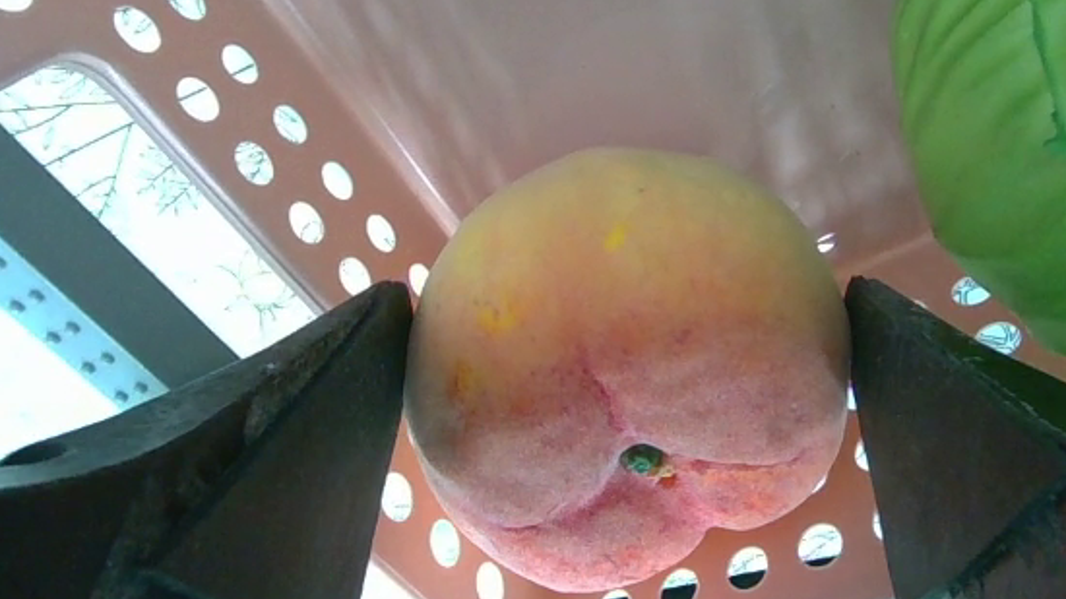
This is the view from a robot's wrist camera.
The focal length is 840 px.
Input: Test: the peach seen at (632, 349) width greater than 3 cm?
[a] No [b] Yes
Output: [b] Yes
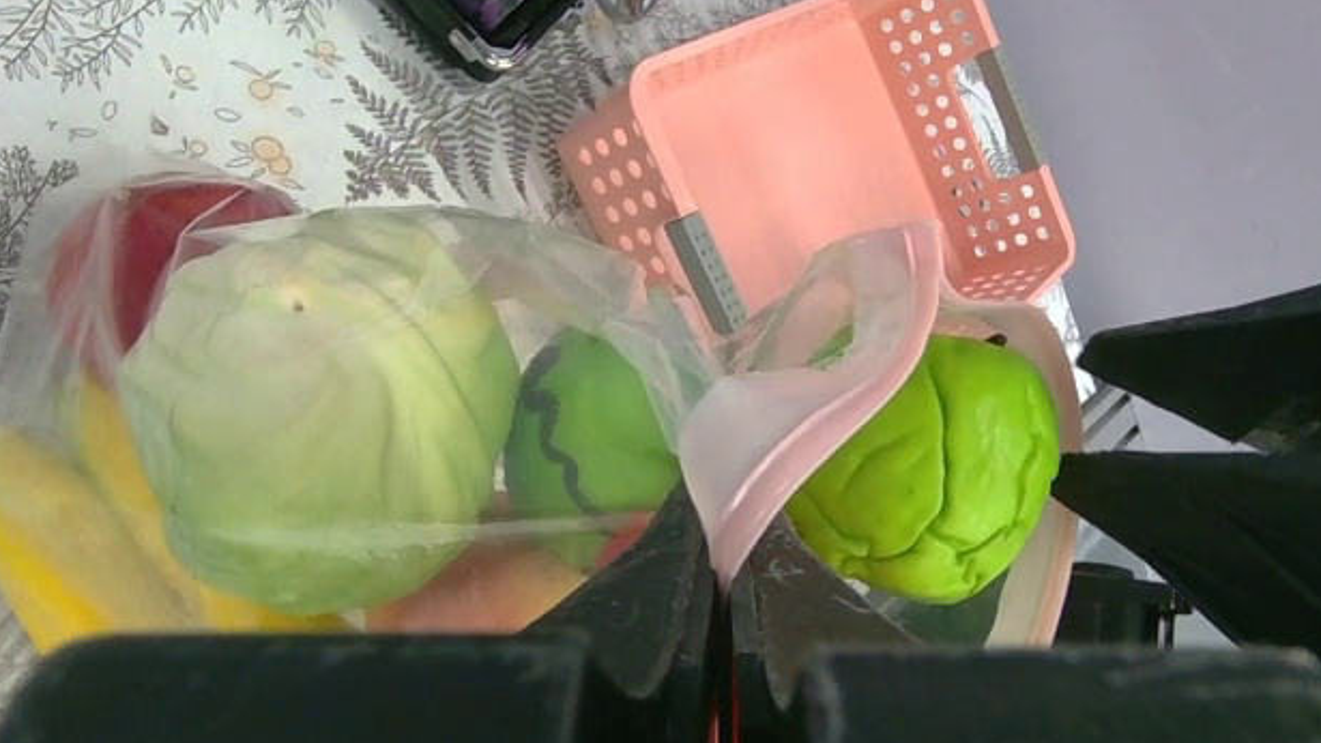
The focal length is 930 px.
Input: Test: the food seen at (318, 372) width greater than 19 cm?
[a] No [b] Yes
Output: [a] No
